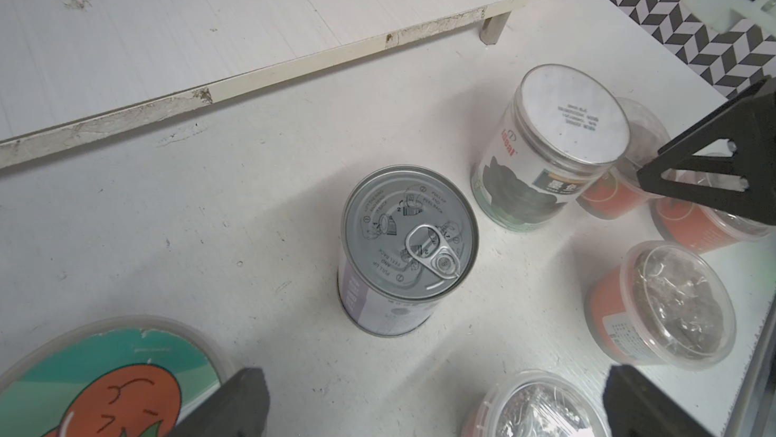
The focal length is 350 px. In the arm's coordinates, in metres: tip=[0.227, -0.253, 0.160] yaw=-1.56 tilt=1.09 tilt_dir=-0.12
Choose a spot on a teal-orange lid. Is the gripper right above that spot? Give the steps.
Teal-orange lid: pixel (101, 384)
Going straight down, the gripper lands at: (359, 406)
Gap right in the picture ≈ -0.100 m
Gap up in the picture ≈ 0.001 m
Picture right, in the arm's axes = (cos(yaw), sin(yaw)) = (cos(-1.56), sin(-1.56)) = (0.011, -1.000)
Picture up, in the arm's axes = (-sin(yaw), cos(yaw)) = (1.000, 0.011)
Move = gap right × picture right + gap up × picture up = -0.100 × (0.011, -1.000) + 0.001 × (1.000, 0.011) = (0.000, 0.100) m
Target = tip + move = (0.227, -0.253) + (0.000, 0.100) = (0.227, -0.153) m
Distance to move = √(0.000² + 0.100²) = 0.100 m
Lined up (within 0.02 m)? 0.100 ≥ 0.02, so no
